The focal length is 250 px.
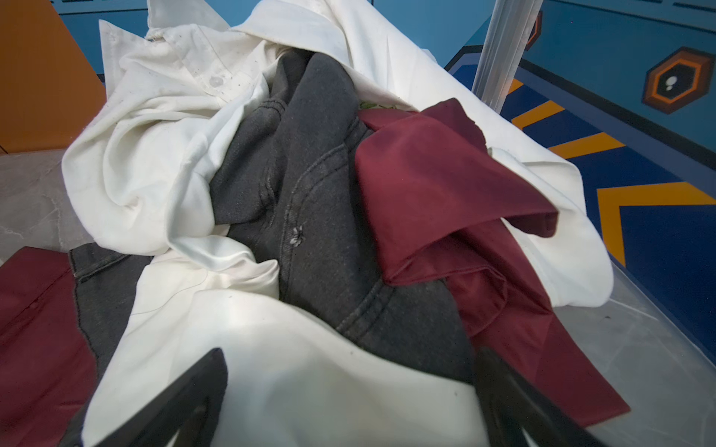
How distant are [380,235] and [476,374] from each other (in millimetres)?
61

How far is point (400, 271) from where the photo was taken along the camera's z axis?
115 mm

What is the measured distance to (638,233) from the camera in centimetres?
26.2

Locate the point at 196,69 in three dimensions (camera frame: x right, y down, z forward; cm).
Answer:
(-14.5, -13.0, 21.7)

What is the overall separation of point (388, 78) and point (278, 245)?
207 mm

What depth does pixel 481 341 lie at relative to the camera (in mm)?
140

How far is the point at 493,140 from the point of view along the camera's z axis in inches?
10.17

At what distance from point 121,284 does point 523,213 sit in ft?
0.872

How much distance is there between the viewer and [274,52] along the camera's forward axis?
0.214m

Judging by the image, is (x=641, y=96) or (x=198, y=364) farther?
(x=641, y=96)

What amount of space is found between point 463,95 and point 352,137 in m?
0.167

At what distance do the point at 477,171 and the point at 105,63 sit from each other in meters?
0.318

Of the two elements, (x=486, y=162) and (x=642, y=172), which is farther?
(x=642, y=172)

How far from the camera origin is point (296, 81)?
196 millimetres

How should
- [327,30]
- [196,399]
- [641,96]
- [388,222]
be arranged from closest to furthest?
[196,399], [388,222], [327,30], [641,96]

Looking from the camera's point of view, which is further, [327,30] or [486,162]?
[327,30]

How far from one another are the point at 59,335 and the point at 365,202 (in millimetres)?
237

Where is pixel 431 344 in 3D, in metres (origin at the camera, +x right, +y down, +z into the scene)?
(0.030, 0.046, 0.105)

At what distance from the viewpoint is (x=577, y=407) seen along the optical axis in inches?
6.09

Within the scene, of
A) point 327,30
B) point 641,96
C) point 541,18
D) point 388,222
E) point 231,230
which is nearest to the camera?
point 388,222

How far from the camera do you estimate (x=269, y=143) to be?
0.563 ft

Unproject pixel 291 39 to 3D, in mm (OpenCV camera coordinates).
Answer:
(-56, -146, 206)

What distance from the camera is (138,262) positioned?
20.2 cm
